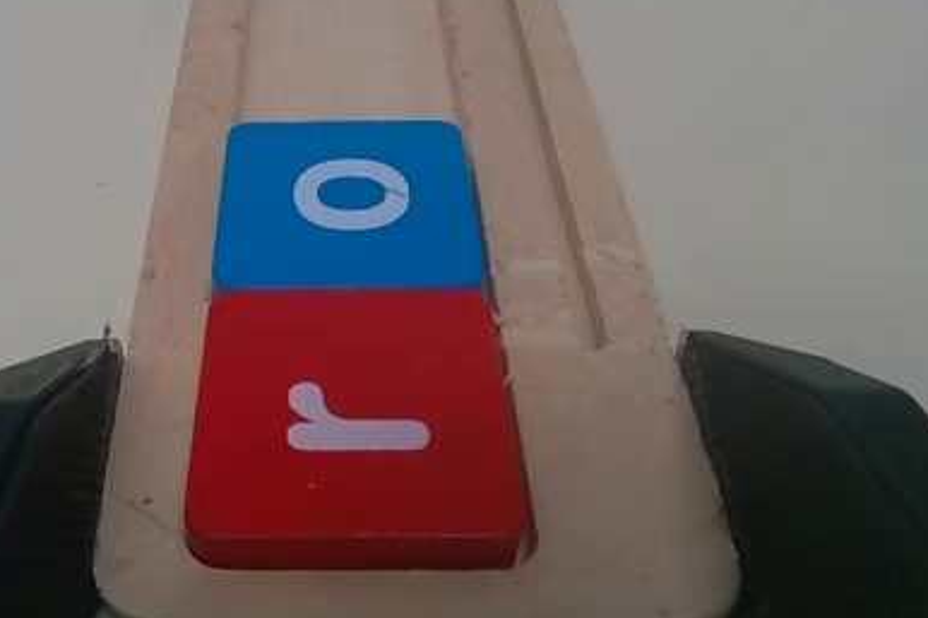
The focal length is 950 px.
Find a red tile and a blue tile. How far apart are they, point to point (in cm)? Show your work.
Red tile: at (405, 477), depth: about 8.9 cm
Blue tile: at (330, 205), depth: about 11.6 cm
Gap across the image: about 2.9 cm
Depth gap = 11.6 - 8.9 = 2.7 cm
Total distance = sqrt(gap across the image^2 + depth gap^2) = sqrt(2.9^2 + 2.7^2) = 4.0 cm
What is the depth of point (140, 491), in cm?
9.4
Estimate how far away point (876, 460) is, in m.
0.069
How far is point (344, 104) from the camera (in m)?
0.140
